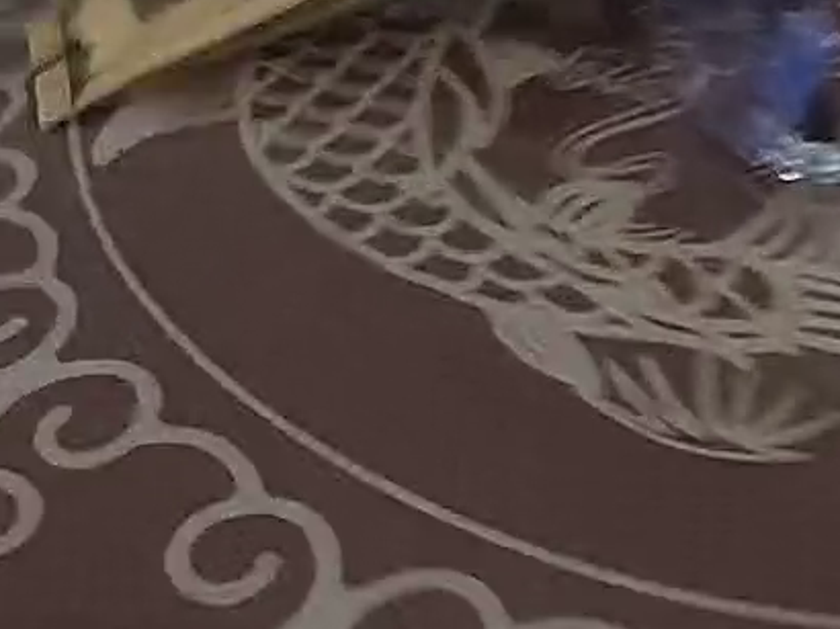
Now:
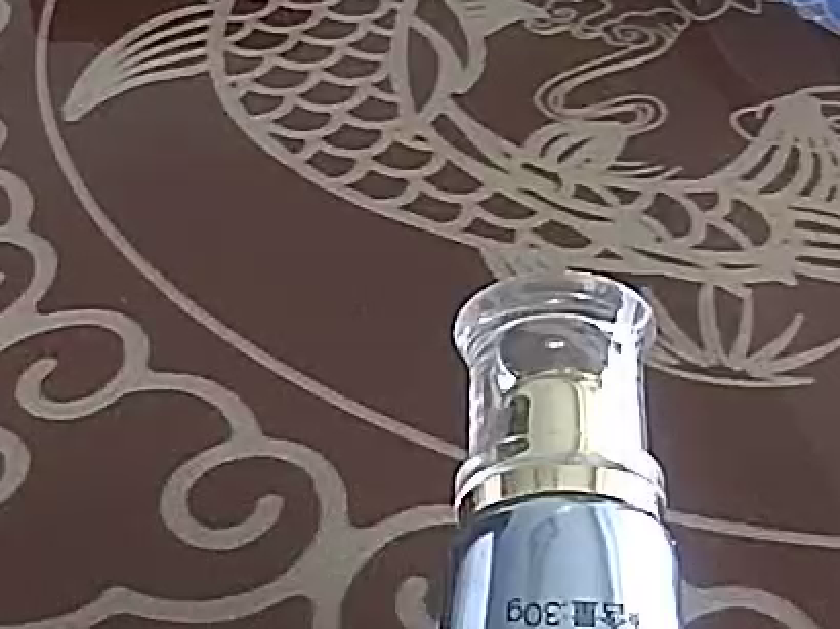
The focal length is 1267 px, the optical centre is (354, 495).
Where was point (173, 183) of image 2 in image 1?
[193, 233]
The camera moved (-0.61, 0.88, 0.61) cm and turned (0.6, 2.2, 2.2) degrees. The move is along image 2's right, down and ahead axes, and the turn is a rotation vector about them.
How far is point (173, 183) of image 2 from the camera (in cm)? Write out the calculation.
Same point in image 1: (193, 233)
Lens distortion: too large to triangulate
Depth ≈ 17.7 cm
